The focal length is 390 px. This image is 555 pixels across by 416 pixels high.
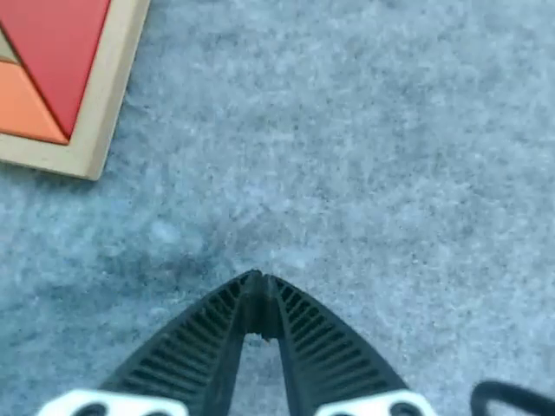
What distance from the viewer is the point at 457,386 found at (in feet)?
0.42

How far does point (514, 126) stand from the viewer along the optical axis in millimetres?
137

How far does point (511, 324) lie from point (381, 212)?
56mm

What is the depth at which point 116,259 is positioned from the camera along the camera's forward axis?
134 mm

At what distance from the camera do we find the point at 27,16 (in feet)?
0.46

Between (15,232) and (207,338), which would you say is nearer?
(207,338)

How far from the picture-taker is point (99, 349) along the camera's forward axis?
0.427 ft

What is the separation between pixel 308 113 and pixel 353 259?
0.05 metres

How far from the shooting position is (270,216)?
0.444 ft

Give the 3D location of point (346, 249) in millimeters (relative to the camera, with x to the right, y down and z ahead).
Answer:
(20, 14, 134)

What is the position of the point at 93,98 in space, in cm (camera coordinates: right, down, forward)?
(-6.7, -3.8, 13.6)

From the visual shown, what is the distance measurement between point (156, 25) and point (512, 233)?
14.8 centimetres

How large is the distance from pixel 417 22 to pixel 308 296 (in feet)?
0.35

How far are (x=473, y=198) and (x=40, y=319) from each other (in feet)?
0.50

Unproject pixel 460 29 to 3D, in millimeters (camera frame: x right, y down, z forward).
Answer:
(63, -65, 143)

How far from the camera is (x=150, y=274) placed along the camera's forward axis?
13.3 centimetres

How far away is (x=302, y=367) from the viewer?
0.09 metres

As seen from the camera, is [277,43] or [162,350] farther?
[277,43]

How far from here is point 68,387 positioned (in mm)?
129

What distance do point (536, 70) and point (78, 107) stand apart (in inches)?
6.36
